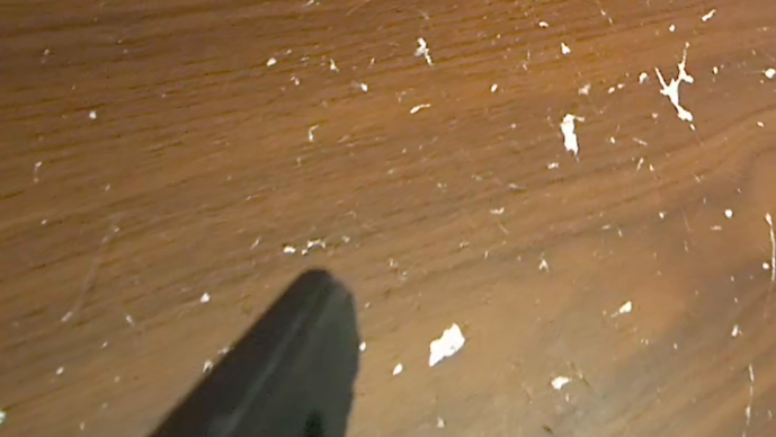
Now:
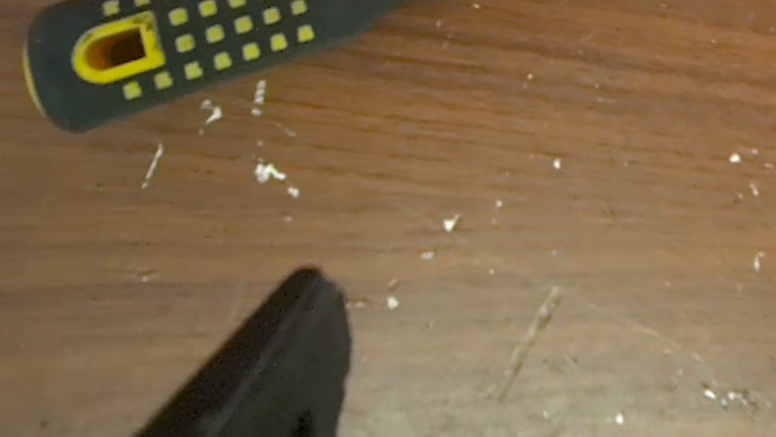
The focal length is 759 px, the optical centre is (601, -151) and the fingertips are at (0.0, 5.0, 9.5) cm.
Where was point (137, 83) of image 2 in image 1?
out of view
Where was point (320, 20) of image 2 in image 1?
out of view
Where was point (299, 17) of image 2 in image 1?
out of view
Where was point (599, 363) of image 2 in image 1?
[174, 261]
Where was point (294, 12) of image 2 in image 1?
out of view
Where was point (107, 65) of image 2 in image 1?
out of view
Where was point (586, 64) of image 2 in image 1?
[103, 27]
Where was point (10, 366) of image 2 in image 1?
out of view
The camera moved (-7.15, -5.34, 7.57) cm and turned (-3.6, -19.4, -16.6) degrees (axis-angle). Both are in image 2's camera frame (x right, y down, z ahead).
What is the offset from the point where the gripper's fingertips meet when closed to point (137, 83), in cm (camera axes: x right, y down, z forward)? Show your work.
In image 1: out of view, so can't triangulate
Depth by eye ≈ 15.2 cm
Right of the camera ≈ -9.3 cm
Down from the camera ≈ 4.3 cm
Offset = (right, down, depth) - fingertips = (-9.3, 4.3, 15.2) - (0.0, 5.0, 9.5) = (-9.3, -0.7, 5.7) cm
Would the fingertips close on that exact spot? no
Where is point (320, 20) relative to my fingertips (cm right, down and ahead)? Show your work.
In image 1: out of view, so can't triangulate
Depth by eye ≈ 16.7 cm
Right of the camera ≈ -6.2 cm
Down from the camera ≈ 3.5 cm
Offset = (right, down, depth) - fingertips = (-6.2, 3.5, 16.7) - (0.0, 5.0, 9.5) = (-6.2, -1.5, 7.2) cm
Would the fingertips close on that exact spot? no
